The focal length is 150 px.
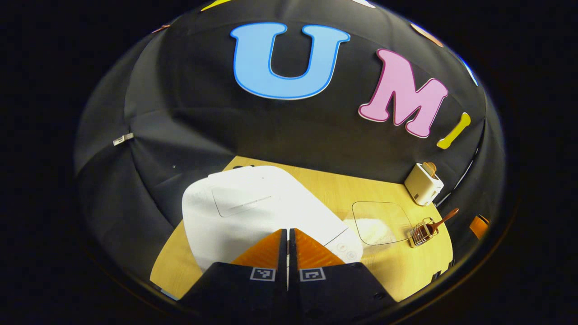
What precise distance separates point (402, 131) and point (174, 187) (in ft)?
3.377

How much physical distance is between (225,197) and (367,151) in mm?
517

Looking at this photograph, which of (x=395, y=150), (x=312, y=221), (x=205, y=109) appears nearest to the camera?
(x=312, y=221)

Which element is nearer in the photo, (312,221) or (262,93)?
(312,221)

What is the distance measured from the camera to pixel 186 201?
188 millimetres

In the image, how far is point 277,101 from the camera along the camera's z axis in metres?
0.394

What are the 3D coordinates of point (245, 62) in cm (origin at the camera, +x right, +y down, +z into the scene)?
(-12.3, -33.5, 29.4)

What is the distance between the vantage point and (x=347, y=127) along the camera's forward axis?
17.14 inches

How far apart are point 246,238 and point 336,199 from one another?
42.4 cm

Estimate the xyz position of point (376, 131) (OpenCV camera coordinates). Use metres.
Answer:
(0.303, -0.137, 0.424)

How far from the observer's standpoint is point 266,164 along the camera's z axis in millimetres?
626

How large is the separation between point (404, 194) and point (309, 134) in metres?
0.617

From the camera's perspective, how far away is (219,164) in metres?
0.637

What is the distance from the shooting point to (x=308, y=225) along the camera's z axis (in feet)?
0.644

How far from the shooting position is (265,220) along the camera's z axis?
7.68 inches

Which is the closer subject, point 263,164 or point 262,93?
point 262,93

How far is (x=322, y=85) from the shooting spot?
33.6 centimetres
